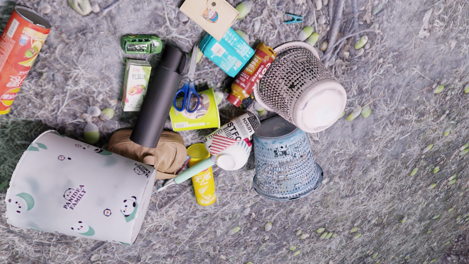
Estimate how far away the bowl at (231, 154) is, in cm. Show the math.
Edges: (215, 163), (252, 142)
Physical size across the view ≈ 12.4 cm
Size in pixels = sqrt((252 - 215)^2 + (163 - 142)^2) = 43 px
Focal length ≈ 340 px
Distance from the camera = focal length * physical size / size in pixels = 340 * 12.4 / 43 = 98.0 cm
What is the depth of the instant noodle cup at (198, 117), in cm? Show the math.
Edges: (170, 118), (217, 107)
Physical size across the view ≈ 12.9 cm
Size in pixels = sqrt((217 - 170)^2 + (118 - 107)^2) = 48 px
Distance from the camera = focal length * physical size / size in pixels = 340 * 12.9 / 48 = 91.4 cm
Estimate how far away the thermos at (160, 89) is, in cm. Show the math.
Edges: (179, 49), (139, 145)
Physical size across the view ≈ 24.7 cm
Size in pixels = sqrt((179 - 139)^2 + (145 - 49)^2) = 104 px
Distance from the camera = focal length * physical size / size in pixels = 340 * 24.7 / 104 = 80.8 cm
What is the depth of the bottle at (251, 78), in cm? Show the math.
Edges: (269, 46), (231, 104)
Physical size across the view ≈ 18.1 cm
Size in pixels = sqrt((269 - 231)^2 + (104 - 46)^2) = 69 px
Distance from the camera = focal length * physical size / size in pixels = 340 * 18.1 / 69 = 89.2 cm
